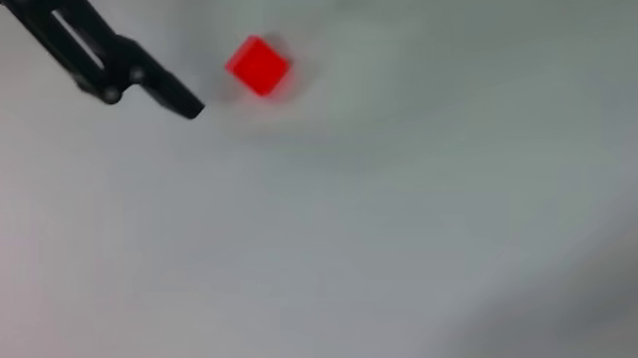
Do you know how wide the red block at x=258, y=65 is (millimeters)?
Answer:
19 mm
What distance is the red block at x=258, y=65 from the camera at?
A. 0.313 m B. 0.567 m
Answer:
A. 0.313 m
